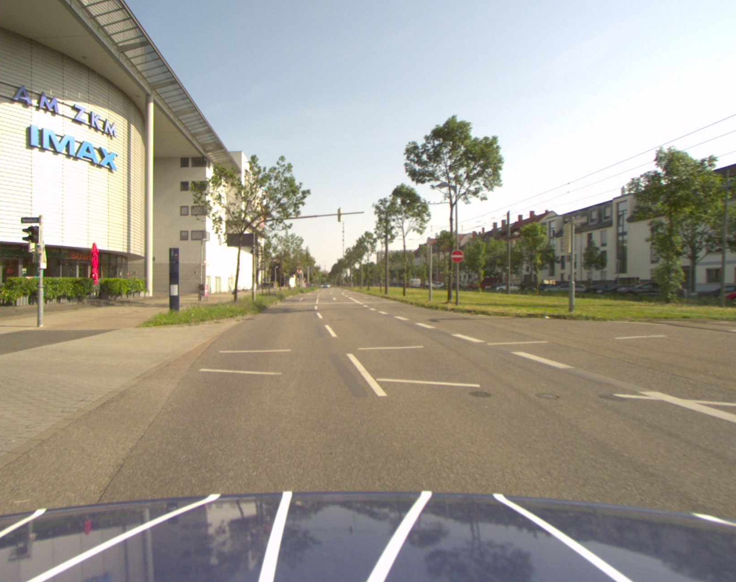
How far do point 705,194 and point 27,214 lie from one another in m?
36.3

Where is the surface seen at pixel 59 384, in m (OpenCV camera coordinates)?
(-5.09, 1.55, 5.93)

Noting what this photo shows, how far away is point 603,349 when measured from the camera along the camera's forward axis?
41.3 feet

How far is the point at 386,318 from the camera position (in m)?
23.5

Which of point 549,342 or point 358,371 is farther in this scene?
point 549,342

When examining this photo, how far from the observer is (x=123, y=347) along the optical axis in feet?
31.3

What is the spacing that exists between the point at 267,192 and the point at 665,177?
69.1ft

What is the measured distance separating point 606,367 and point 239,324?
11.5 m

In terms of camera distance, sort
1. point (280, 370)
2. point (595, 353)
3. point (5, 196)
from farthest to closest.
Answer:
point (5, 196)
point (595, 353)
point (280, 370)

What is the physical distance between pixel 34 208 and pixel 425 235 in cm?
2984

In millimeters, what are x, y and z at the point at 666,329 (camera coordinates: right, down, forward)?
(10390, 1376, 17326)

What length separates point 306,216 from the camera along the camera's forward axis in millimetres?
22450

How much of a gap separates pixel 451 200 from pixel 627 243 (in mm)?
47893

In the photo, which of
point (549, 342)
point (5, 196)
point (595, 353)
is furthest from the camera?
point (5, 196)

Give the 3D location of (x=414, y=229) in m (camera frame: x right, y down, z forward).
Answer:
(3.42, -5.18, 36.01)

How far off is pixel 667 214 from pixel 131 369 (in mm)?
26538

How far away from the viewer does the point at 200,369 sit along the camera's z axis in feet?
24.6

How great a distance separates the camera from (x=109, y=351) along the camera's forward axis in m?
8.83

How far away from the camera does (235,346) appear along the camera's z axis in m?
10.3

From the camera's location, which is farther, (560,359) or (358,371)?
(560,359)

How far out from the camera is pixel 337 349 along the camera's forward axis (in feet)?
40.0

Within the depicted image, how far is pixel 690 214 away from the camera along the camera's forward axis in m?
24.3

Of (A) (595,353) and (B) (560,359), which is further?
(A) (595,353)
